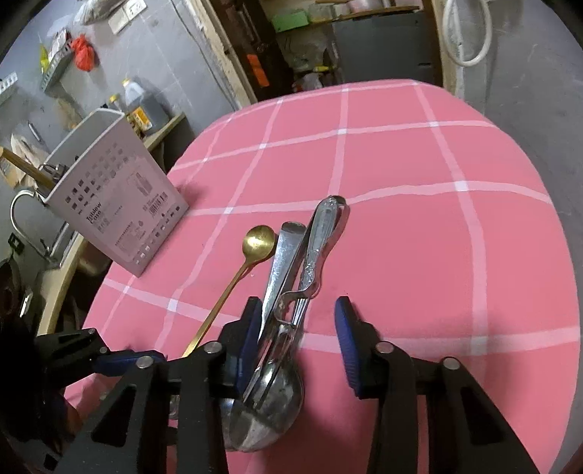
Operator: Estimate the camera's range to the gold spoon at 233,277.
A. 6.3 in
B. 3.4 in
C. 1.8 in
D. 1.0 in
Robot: A.
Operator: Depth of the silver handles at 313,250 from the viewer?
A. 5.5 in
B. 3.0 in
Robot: A.
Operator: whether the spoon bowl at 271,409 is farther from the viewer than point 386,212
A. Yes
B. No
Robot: B.
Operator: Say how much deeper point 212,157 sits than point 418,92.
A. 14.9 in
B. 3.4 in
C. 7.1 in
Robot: B.
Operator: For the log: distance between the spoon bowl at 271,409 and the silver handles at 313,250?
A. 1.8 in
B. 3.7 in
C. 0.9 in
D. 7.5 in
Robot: B.
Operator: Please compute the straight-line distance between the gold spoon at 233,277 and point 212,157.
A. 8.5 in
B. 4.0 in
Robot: A.
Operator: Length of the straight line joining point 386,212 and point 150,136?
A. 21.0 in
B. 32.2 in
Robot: B.
